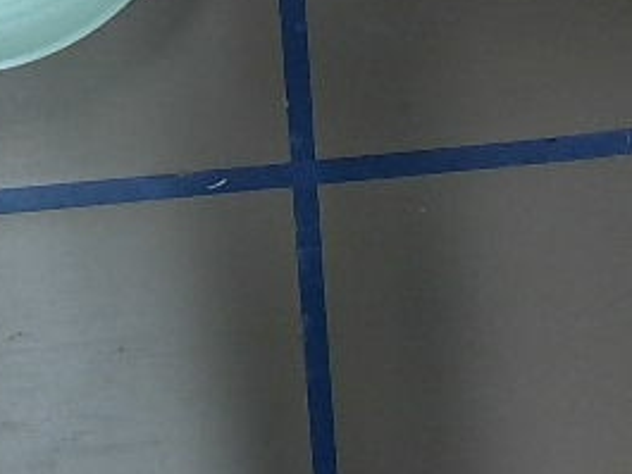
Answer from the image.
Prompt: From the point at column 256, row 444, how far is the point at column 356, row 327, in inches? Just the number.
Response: 2.5

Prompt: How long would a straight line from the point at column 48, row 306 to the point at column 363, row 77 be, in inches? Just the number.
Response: 6.1

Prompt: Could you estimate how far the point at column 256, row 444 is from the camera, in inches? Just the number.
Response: 18.1

